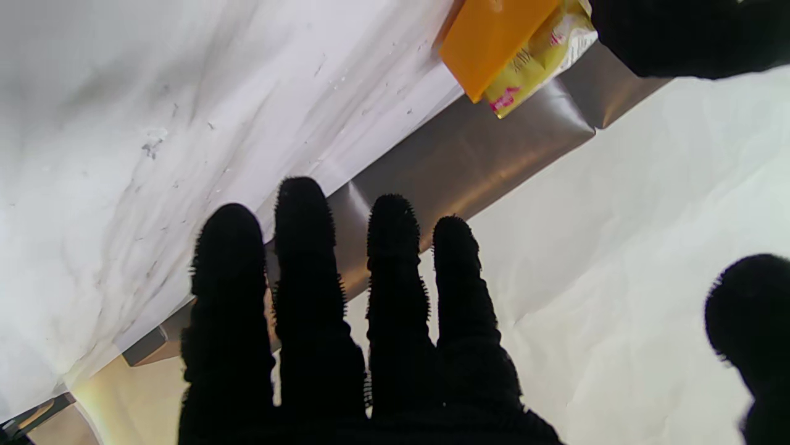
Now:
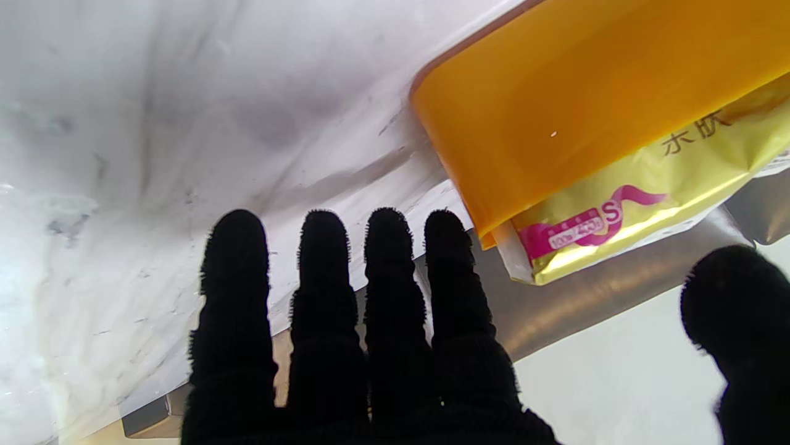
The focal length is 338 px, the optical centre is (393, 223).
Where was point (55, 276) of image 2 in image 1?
[133, 184]
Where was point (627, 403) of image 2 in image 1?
[515, 253]
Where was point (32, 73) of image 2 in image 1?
[164, 64]
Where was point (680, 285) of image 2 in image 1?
[546, 167]
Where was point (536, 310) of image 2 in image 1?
[450, 201]
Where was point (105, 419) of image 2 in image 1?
[112, 351]
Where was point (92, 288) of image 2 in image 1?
[147, 195]
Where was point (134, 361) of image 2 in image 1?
[149, 274]
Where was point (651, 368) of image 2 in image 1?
[529, 227]
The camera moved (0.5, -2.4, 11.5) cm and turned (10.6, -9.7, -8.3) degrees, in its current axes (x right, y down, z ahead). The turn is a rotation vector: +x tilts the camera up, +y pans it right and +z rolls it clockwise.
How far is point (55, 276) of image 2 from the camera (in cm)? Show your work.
In image 1: (133, 184)
Lens distortion: small
With the camera's turn undone = (133, 184) rotated by (-10.6, 9.7, 8.3) degrees = (220, 218)
Disparity in x = 220 - 55 = 165 px
Pixels from centre = 220 - 393 = -173 px
Depth = (focal length * move right - pixels from centre * move ahead) / disparity = (338 * 0.5 - (-173) * 11.5) / 165 = (169 - (-1989.5)) / 165 = 2158.5 / 165 = 13.1 cm
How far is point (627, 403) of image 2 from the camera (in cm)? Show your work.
In image 1: (515, 253)
Lens distortion: small
With the camera's turn undone = (515, 253) rotated by (-10.6, 9.7, 8.3) degrees = (580, 347)
Disparity in y = 347 - 403 = -56 px
Pixels from centre = 347 - 223 = 124 px
Depth = (focal length * move down - pixels from centre * move ahead) / disparity = (338 * (-2.4) - 124 * 11.5) / (-56) = (-811.2 - 1426) / (-56) = -2237.2 / (-56) = 39.9 cm
